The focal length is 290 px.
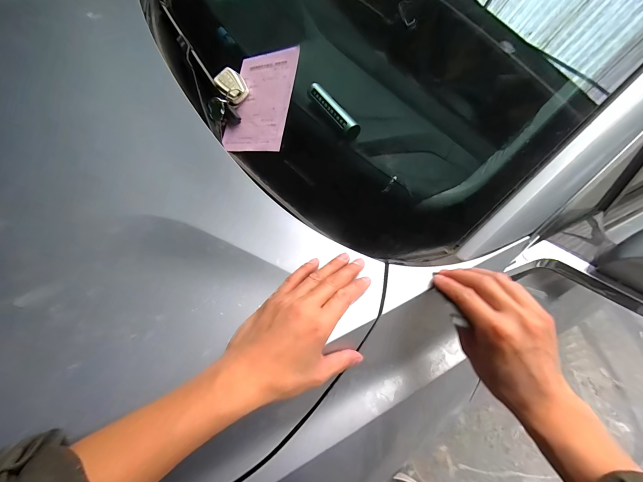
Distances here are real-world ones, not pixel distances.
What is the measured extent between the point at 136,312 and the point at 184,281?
0.06 metres

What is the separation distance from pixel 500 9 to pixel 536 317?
2.14 m

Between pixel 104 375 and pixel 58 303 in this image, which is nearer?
pixel 104 375

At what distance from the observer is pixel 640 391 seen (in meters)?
1.30

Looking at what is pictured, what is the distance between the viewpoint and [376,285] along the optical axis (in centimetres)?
32.7

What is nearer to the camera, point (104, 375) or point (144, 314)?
point (104, 375)

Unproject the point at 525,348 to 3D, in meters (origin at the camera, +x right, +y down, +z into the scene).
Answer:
(0.174, 0.091, 0.244)

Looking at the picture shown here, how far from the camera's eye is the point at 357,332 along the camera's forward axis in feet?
1.00

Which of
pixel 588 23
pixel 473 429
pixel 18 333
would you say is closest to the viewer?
pixel 18 333

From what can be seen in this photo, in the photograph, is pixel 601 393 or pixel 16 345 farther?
pixel 601 393

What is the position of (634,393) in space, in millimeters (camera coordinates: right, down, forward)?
(1412, 689, 1294)

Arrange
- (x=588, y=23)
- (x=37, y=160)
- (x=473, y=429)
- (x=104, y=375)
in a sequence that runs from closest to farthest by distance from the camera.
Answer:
(x=104, y=375), (x=37, y=160), (x=473, y=429), (x=588, y=23)

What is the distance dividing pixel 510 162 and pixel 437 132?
18.0 centimetres

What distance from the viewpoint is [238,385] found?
233 millimetres

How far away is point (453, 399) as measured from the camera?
119.5 cm

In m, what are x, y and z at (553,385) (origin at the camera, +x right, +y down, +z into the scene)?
(0.199, 0.124, 0.246)

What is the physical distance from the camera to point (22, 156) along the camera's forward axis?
65.0cm

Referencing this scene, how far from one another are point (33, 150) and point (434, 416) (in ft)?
5.13

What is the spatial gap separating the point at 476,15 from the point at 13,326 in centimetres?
237.1

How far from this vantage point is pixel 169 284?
34.3cm

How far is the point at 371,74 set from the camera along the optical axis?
1.755 feet

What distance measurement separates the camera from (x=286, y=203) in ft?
1.49

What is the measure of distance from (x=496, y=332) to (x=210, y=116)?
0.53 metres
